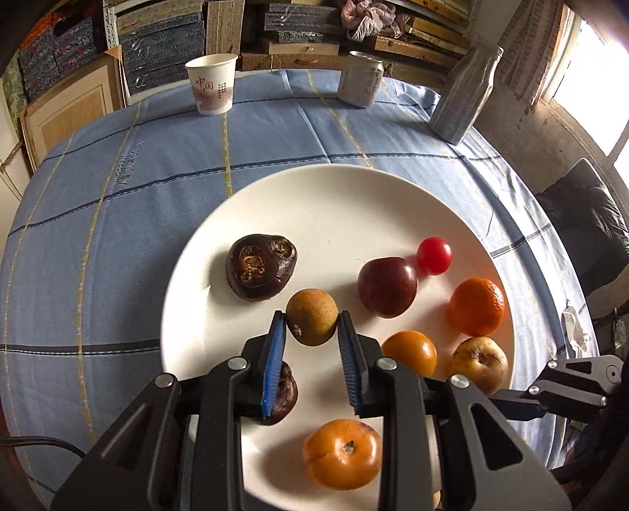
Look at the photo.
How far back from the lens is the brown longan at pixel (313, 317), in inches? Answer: 4.3 inches
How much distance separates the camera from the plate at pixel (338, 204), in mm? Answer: 196 millimetres
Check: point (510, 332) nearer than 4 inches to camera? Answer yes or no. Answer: no
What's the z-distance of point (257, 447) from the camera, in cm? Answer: 10.5 centimetres
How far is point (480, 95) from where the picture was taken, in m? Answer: 0.242 metres
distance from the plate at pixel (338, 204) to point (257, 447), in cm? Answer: 18.6 centimetres
